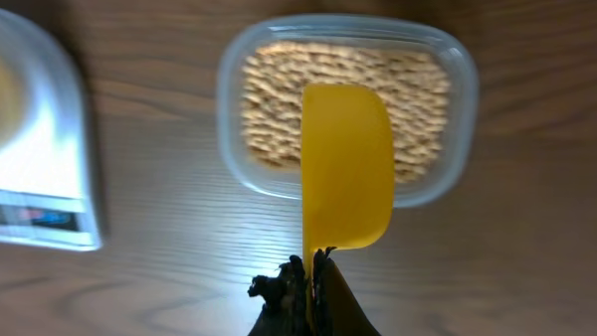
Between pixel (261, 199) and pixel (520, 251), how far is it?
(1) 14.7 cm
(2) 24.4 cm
(2)
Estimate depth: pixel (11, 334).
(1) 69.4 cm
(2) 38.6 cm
(2)
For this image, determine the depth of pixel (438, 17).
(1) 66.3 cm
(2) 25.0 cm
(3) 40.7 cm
(2)
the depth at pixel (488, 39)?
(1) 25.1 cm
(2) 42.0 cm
(1)
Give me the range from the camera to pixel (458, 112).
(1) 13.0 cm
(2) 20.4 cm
(2)
